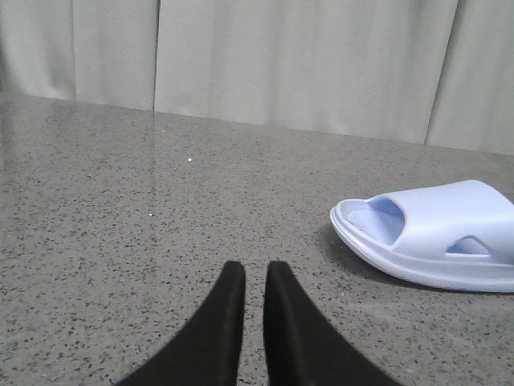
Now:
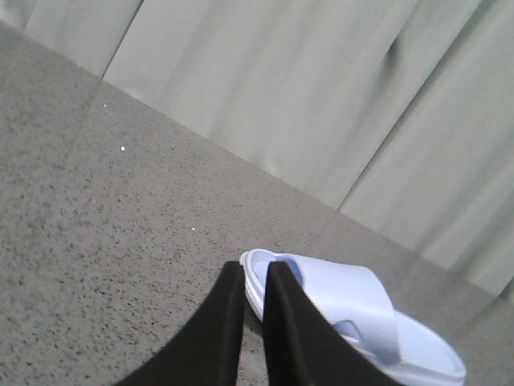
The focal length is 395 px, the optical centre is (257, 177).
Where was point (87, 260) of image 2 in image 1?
[185, 258]
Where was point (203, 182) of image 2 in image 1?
[274, 163]
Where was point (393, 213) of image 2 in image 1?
[489, 123]
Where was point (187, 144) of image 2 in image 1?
[247, 136]
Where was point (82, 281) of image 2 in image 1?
[186, 277]
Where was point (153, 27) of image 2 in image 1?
[177, 44]
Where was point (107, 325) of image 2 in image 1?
hidden
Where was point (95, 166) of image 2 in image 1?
[169, 182]
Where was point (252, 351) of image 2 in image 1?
[374, 295]
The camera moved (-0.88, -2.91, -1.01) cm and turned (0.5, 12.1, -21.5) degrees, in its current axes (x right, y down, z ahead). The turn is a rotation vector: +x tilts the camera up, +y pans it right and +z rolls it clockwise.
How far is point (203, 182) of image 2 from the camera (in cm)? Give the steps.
Same point in image 1: (274, 163)
Lens distortion: small
Without the rotation = (274, 163) rotated by (-0.5, -12.1, 21.5) degrees = (195, 158)
Parallax in y = 158 - 182 = -24 px
Pixels from centre = 158 - 177 = -19 px
Depth = (focal length * move down - pixels from centre * move ahead) / parallax = (395 * (-2.91) - (-19) * (-1.01)) / (-24) = (-1149.45 - 19.19) / (-24) = -1168.64 / (-24) = 48.7 cm
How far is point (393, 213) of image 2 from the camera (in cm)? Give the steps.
Same point in image 1: (489, 123)
Lens distortion: small
Without the rotation = (489, 123) rotated by (-0.5, -12.1, 21.5) degrees = (392, 197)
Parallax in y = 197 - 213 = -16 px
Pixels from centre = 197 - 177 = 20 px
Depth = (focal length * move down - pixels from centre * move ahead) / parallax = (395 * (-2.91) - 20 * (-1.01)) / (-16) = (-1149.45 - (-20.2)) / (-16) = -1129.25 / (-16) = 70.6 cm
